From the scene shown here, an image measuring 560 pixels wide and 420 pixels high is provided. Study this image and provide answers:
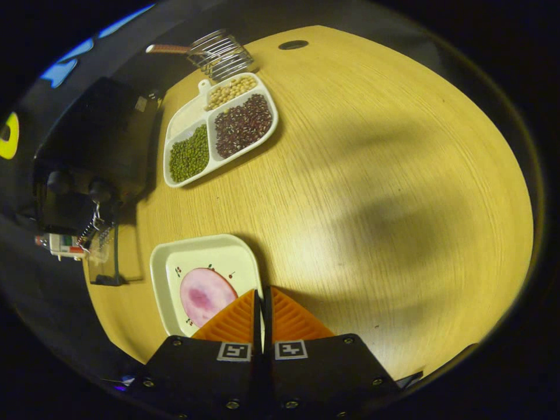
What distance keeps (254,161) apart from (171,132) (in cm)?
15.6

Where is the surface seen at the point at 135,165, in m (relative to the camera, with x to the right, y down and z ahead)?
(-0.199, -0.073, 0.197)

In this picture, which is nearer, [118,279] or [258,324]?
[258,324]

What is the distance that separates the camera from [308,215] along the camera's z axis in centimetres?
14.3

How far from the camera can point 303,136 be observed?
0.511 ft

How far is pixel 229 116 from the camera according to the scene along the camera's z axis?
17.7 cm

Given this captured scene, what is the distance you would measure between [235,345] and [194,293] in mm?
121

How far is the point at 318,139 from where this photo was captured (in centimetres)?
15.0

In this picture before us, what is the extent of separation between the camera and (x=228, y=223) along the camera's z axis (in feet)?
0.55

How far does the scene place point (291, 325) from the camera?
0.09 meters

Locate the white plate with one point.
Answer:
(203, 256)

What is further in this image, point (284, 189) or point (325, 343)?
point (284, 189)

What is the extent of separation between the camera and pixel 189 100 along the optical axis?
0.24 metres

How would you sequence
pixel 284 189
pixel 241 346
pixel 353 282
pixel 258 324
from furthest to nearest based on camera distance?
pixel 284 189 > pixel 353 282 > pixel 258 324 > pixel 241 346

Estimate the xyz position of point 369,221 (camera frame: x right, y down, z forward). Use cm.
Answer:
(6.6, 0.9, 12.6)

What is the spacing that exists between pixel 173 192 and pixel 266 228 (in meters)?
0.14

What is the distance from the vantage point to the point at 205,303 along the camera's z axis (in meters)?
0.15

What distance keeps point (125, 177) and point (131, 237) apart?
12.7cm
